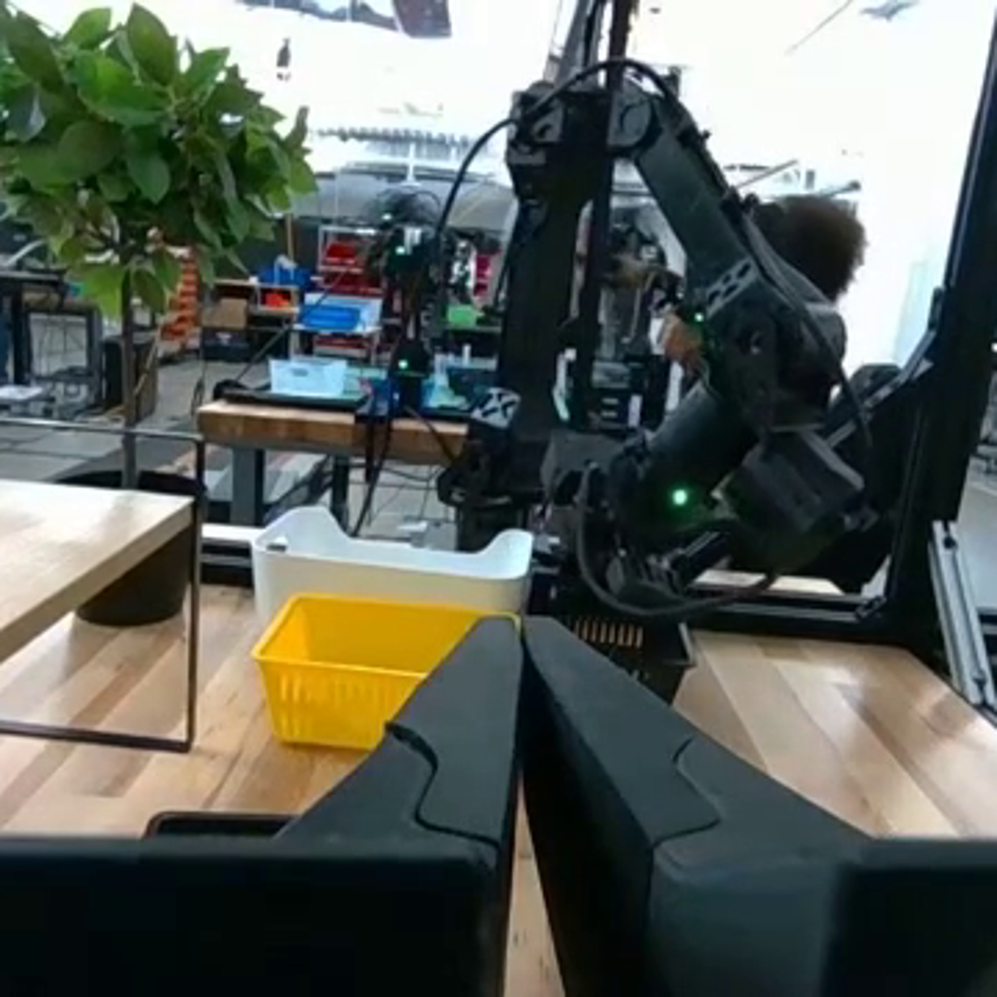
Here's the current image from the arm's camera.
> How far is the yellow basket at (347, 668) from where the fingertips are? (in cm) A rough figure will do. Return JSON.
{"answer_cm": 40}
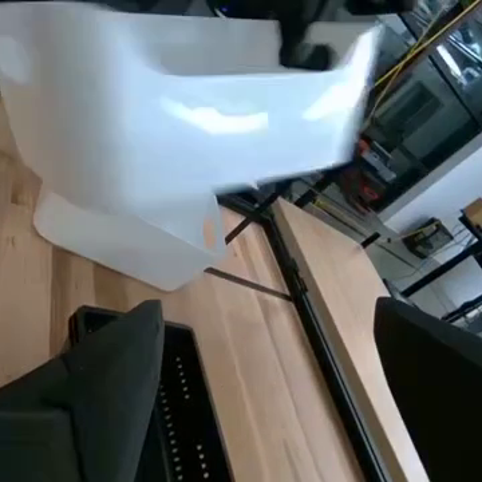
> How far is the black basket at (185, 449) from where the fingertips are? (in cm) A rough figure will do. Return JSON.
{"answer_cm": 28}
